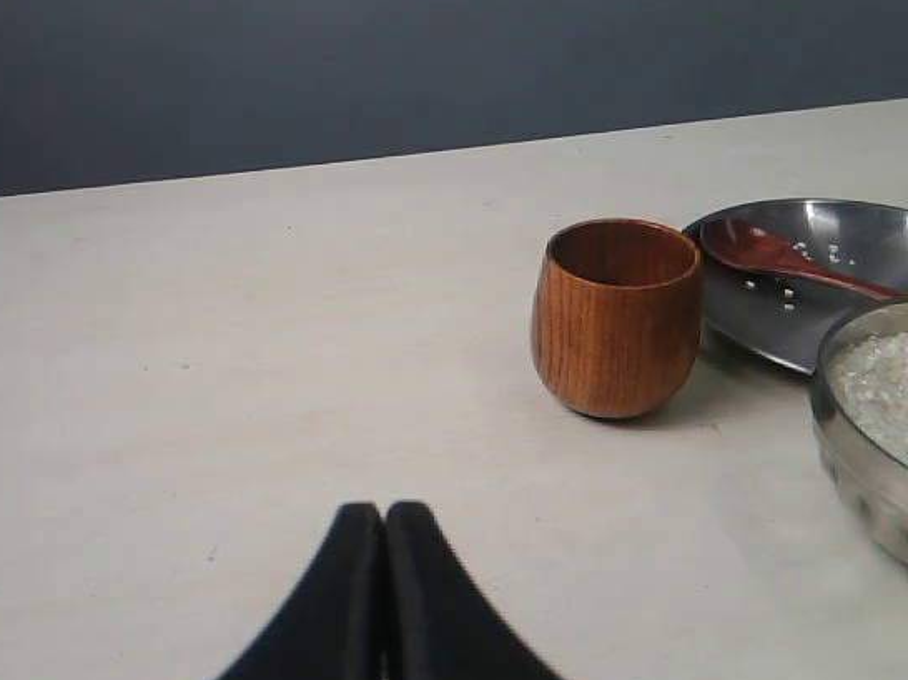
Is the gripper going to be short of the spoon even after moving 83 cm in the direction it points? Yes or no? no
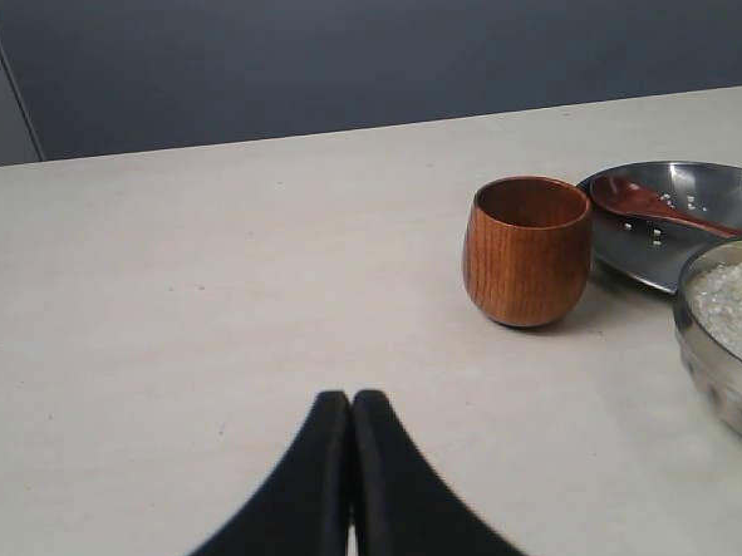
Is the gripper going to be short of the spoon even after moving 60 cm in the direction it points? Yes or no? no
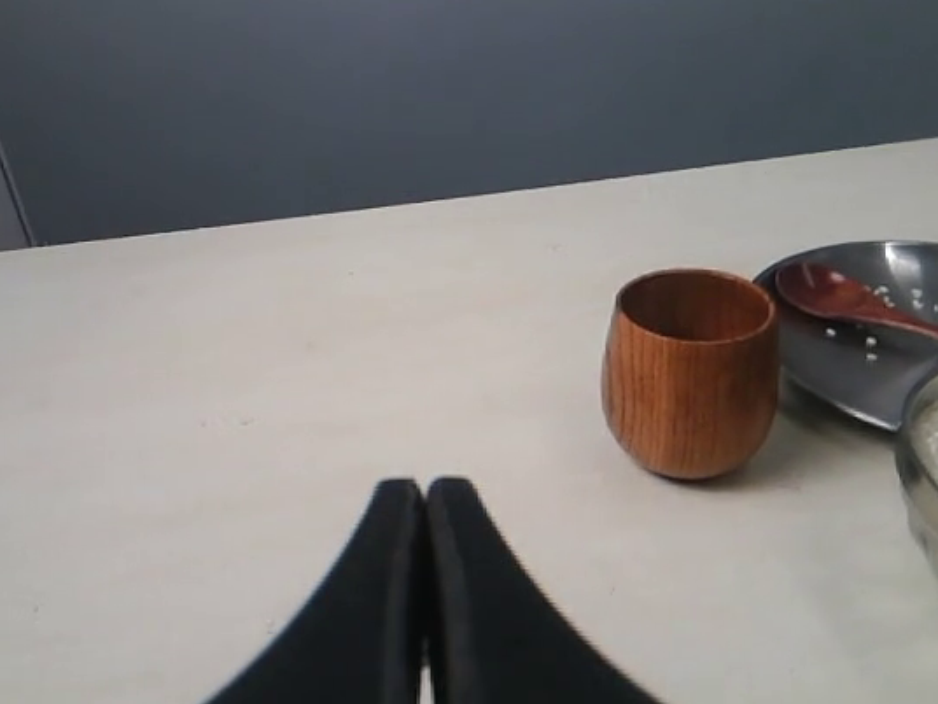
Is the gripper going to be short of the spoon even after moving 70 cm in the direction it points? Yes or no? no
